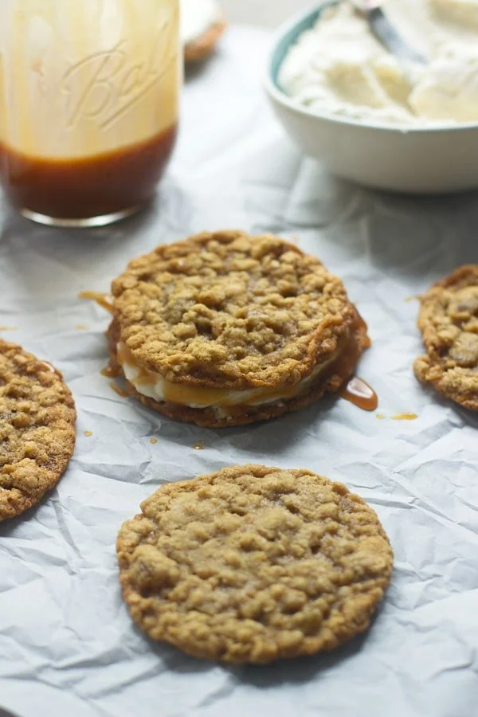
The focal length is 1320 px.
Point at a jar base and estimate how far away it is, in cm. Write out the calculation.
Location: (81, 221)
Edge pixels: (25, 218), (140, 210)
Size in the image = sqrt((140 - 25)^2 + (218 - 210)^2) = 115 px
True size ≈ 5.0 cm
Depth = focal length * true size / size in the image = 1320 * 5.0 / 115 = 57.4 cm
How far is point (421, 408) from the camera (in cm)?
49.0
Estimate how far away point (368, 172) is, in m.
0.575
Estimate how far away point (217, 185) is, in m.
0.608
